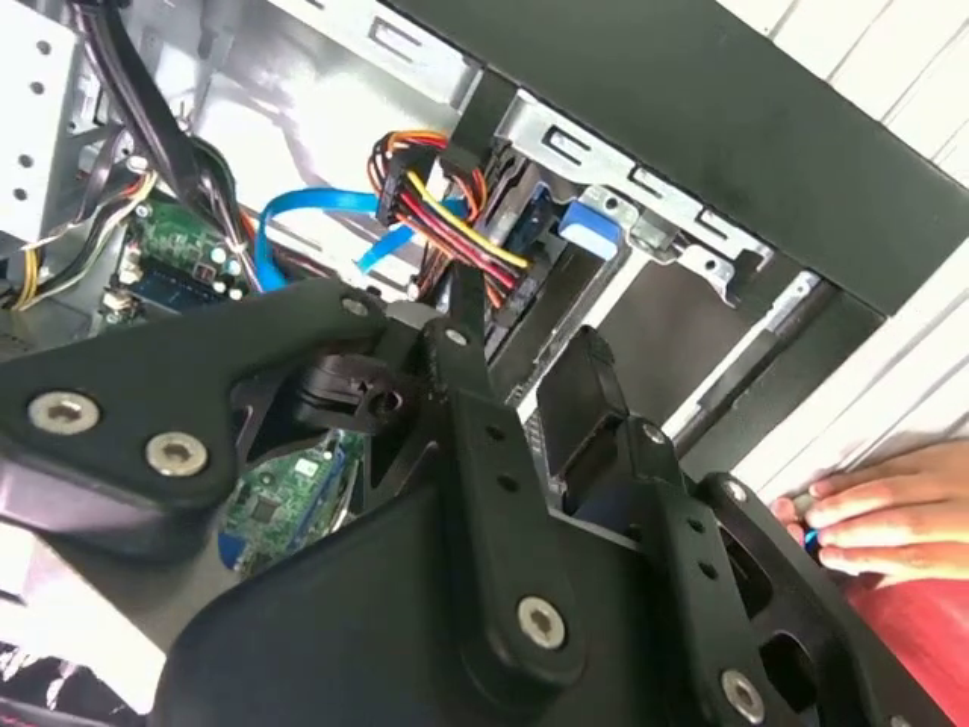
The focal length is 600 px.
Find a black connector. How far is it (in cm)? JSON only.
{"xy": [415, 159], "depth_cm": 17.5}
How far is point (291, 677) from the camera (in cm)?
5.6
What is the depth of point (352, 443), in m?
0.390
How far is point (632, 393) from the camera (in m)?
0.267
